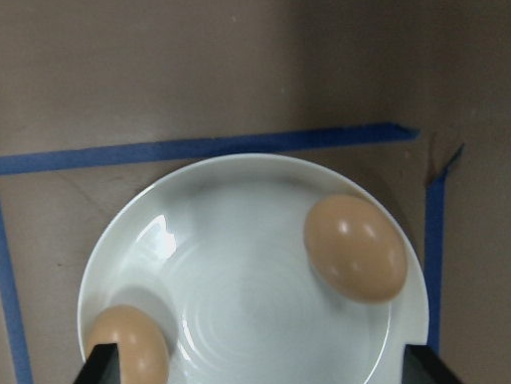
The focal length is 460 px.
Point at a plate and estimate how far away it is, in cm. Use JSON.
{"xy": [259, 314], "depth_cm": 25.4}
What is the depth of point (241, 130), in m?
0.237
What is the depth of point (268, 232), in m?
0.242
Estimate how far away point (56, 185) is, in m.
0.245
